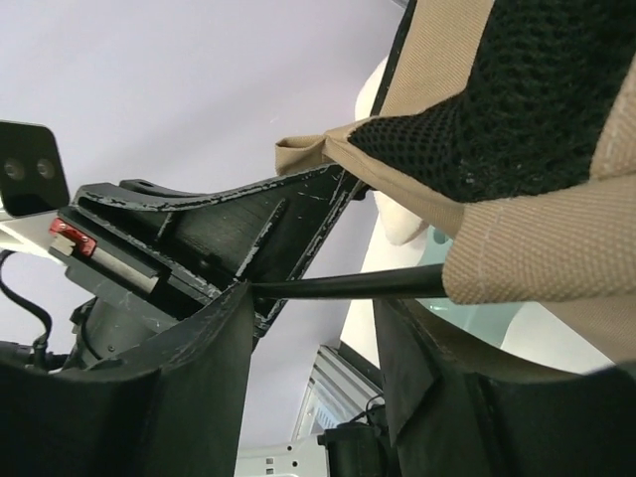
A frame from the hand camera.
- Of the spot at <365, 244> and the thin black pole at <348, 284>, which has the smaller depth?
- the thin black pole at <348, 284>
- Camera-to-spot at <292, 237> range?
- about 172 mm
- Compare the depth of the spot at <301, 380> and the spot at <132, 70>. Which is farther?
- the spot at <301, 380>
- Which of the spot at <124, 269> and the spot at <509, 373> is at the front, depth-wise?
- the spot at <509, 373>
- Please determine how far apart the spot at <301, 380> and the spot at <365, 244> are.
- about 318 mm
